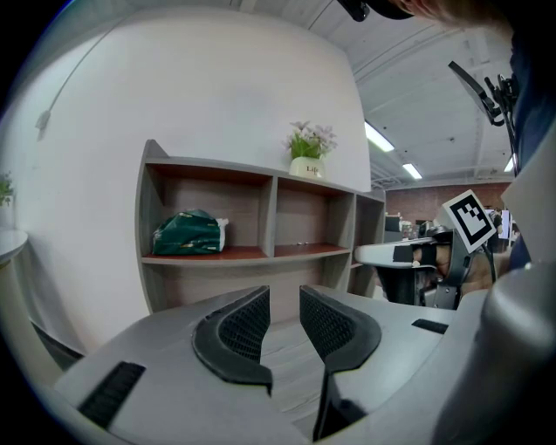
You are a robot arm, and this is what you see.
how far away is the point located at <188, 233> from point <240, 103>
[cm] Return JSON.
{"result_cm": 47.6}
Looking at this photo, what's the depth of the point located at <188, 233>, in cm? Return JSON.
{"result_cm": 26.0}
Please report the distance between the lens and point <316, 149>. [cm] Return JSON.
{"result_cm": 35.0}
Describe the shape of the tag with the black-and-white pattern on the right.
The tag is a flat square.
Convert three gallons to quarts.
12 quarts
Where along the depth axis is point <264, 133>, counting from the camera, in cm? Return JSON.
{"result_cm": 41.6}
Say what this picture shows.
A wide-angle view past a gripper's black ridged fingers shows a grey shelf against a white wall, with a green package inside it and a flowerpot on top.
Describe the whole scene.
A grey wooden shelf unit with reddish-brown inner surfaces stands against a white wall, holding a dark green package, with a potted flowering plant on top. A gripper with black fingers is in the foreground, and another device with a patterned tag is on the right. Behind it, the room opens out under a white ceiling with bright strip lights.
